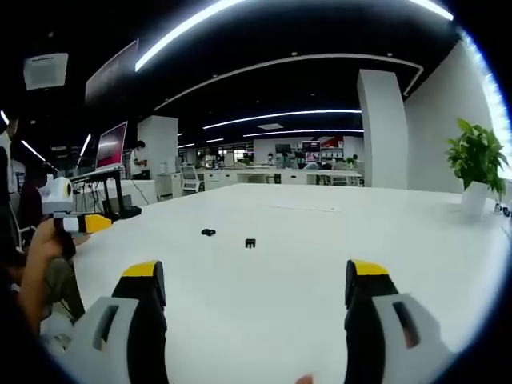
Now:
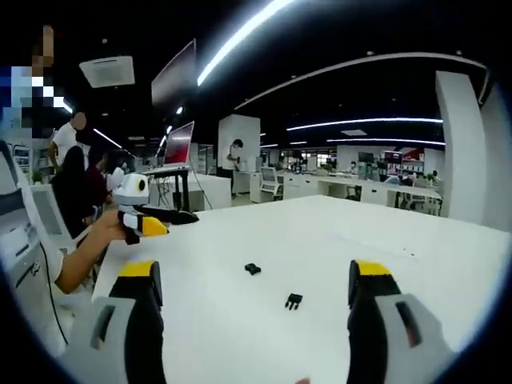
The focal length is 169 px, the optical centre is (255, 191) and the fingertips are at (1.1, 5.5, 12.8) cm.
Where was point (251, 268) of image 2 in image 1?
[207, 232]
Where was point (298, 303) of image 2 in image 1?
[254, 243]
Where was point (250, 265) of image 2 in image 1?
[205, 230]
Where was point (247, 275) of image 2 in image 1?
[205, 238]
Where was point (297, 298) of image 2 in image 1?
[252, 241]
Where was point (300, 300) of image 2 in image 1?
[255, 241]
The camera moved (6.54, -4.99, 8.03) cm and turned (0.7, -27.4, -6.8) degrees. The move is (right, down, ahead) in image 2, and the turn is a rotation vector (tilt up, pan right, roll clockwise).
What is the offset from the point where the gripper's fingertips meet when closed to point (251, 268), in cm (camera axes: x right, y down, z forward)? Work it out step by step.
In image 1: (207, 232)
Lens distortion: too large to triangulate
Depth by eye ≈ 29.5 cm
Right of the camera ≈ -0.7 cm
Down from the camera ≈ 14.6 cm
From the fingertips = (right, down, depth) - fingertips = (-0.7, 14.6, 29.5) - (1.1, 5.5, 12.8) = (-1.8, 9.1, 16.7) cm
Would the fingertips close on that exact spot? no
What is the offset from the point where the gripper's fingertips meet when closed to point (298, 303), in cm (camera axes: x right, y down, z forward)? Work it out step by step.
In image 1: (254, 243)
Lens distortion: too large to triangulate
Depth by eye ≈ 20.3 cm
Right of the camera ≈ 6.3 cm
Down from the camera ≈ 16.6 cm
From the fingertips = (right, down, depth) - fingertips = (6.3, 16.6, 20.3) - (1.1, 5.5, 12.8) = (5.2, 11.1, 7.5) cm
Would the fingertips close on that exact spot? no
